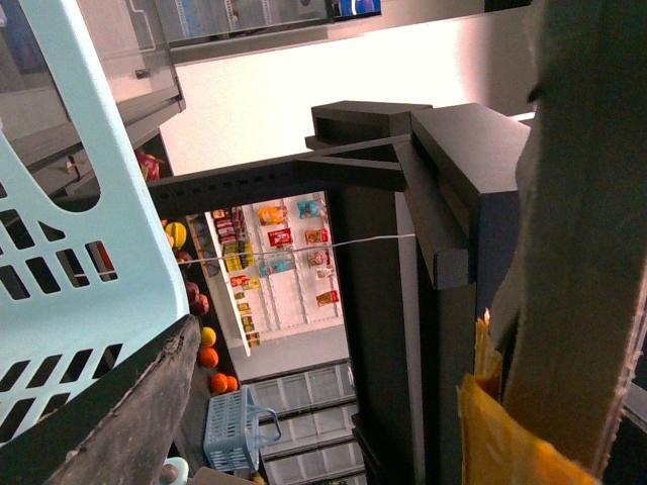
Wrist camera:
What distance is the pale blue basket @ 80,254 from the camera at? Report lengths in inches. Leave out the unit.
8.8
Depth to the spot at 117,204, please. Report lengths in inches. Leave out the unit.
8.4
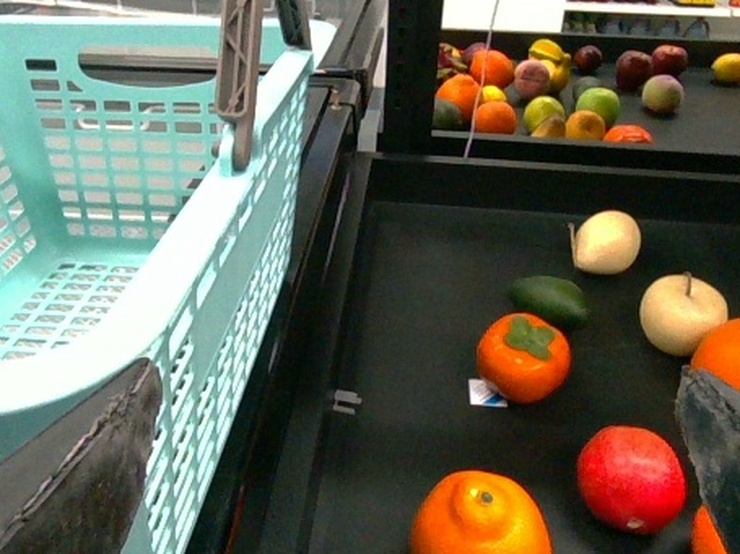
What distance is the turquoise basket @ 54,177 from the camera at? Report lengths in inches. Leave out the unit.
20.1
Depth to the red fruit @ 633,476, please. Report lengths in inches. Leave out the unit.
19.6
